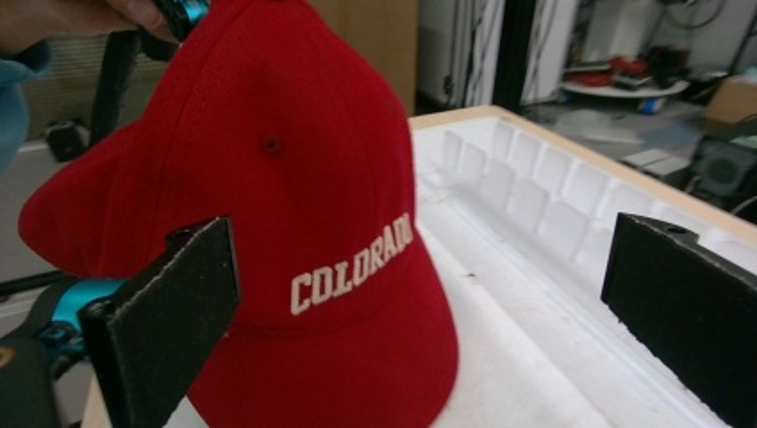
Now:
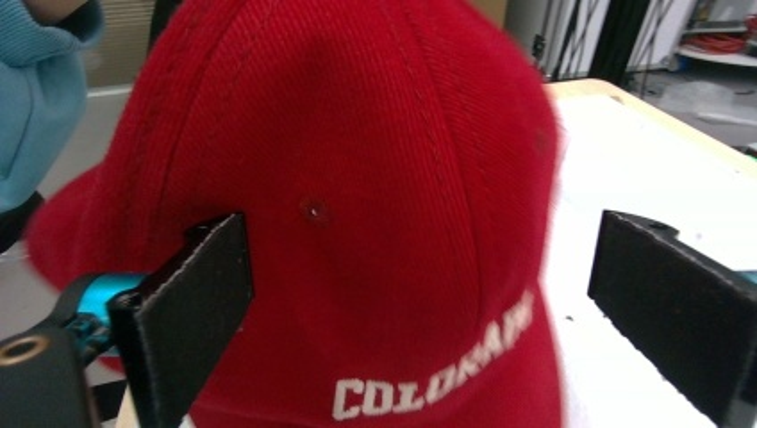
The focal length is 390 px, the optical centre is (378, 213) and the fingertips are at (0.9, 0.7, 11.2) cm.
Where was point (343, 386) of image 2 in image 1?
[297, 282]
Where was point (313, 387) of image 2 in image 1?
[276, 291]
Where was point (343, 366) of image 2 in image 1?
[295, 267]
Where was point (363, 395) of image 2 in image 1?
[311, 285]
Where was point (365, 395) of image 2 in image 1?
[312, 285]
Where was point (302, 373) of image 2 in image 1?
[265, 285]
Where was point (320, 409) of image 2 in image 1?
[282, 309]
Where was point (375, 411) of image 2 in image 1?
[321, 298]
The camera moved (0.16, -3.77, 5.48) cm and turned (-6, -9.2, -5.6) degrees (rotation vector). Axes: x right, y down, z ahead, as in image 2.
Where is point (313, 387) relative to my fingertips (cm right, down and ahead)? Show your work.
Same point in image 1: (276, 291)
Lens distortion: small
Without the rotation = (276, 291) rotated by (6, 9.2, 5.6) degrees = (337, 241)
Disparity in y = 241 - 387 = -146 px
Pixels from centre = 241 - 213 = 28 px
Depth = (focal length × move down - pixels from centre × move ahead) / disparity = (390 × (-3.77) - 28 × 5.48) / (-146) = (-1470.3 - 153.44) / (-146) = -1623.74 / (-146) = 11.1 cm
Right of the camera = (x - centre x) × depth / focal length = (313 - 378) × 11.1 / 390 = -1.9 cm
Down from the camera = (y - centre y) × depth / focal length = (387 - 213) × 11.1 / 390 = 5.0 cm
From the fingertips = (right, down, depth) - fingertips = (-1.9, 5.0, 11.1) - (0.9, 0.7, 11.2) = (-2.8, 4.3, -0.1) cm
Between the fingers? no
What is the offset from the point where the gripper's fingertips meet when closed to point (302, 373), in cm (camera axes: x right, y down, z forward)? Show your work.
Same point in image 1: (265, 285)
Lens distortion: small
Without the rotation = (265, 285) rotated by (6, 9.2, 5.6) degrees = (327, 234)
Disparity in y = 234 - 373 = -139 px
Pixels from centre = 234 - 213 = 21 px
Depth = (focal length × move down - pixels from centre × move ahead) / disparity = (390 × (-3.77) - 21 × 5.48) / (-139) = (-1470.3 - 115.08) / (-139) = -1585.38 / (-139) = 11.4 cm
Right of the camera = (x - centre x) × depth / focal length = (302 - 378) × 11.4 / 390 = -2.2 cm
Down from the camera = (y - centre y) × depth / focal length = (373 - 213) × 11.4 / 390 = 4.7 cm
From the fingertips = (right, down, depth) - fingertips = (-2.2, 4.7, 11.4) - (0.9, 0.7, 11.2) = (-3.1, 4.0, 0.2) cm
Between the fingers? no
